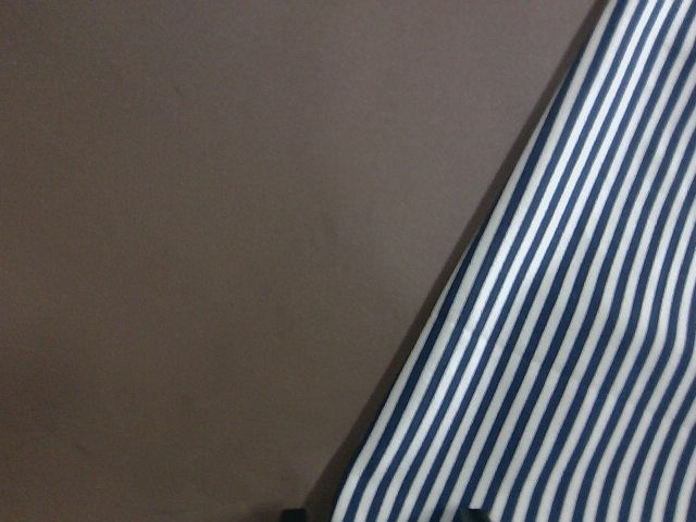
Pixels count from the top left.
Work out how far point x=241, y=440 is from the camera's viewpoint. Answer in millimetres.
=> 155 mm, roughly.
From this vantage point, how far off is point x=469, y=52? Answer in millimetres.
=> Looks like 163 mm.
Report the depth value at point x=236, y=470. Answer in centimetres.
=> Around 15.5 cm.
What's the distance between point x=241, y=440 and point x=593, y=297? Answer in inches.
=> Estimated: 4.7 in.
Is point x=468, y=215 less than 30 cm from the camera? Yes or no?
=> Yes.
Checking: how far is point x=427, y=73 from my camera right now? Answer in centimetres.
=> I'd estimate 16.2 cm.
